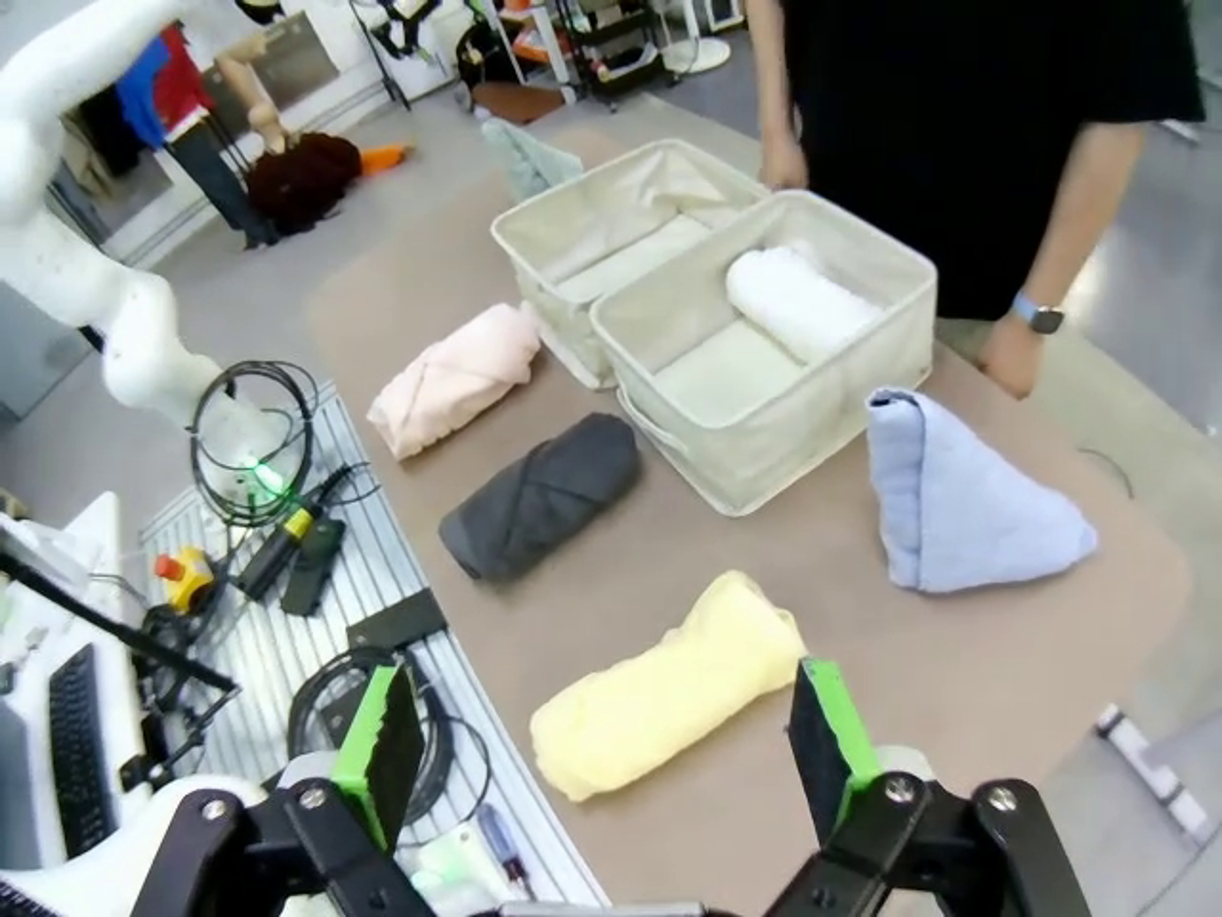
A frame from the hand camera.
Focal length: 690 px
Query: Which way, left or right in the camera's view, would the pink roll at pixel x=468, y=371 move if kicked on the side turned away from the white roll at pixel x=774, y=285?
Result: right
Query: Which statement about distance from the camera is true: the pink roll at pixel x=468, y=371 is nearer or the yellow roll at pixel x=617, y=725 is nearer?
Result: the yellow roll is nearer
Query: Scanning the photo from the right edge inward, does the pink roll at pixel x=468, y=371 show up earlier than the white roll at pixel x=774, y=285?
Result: no
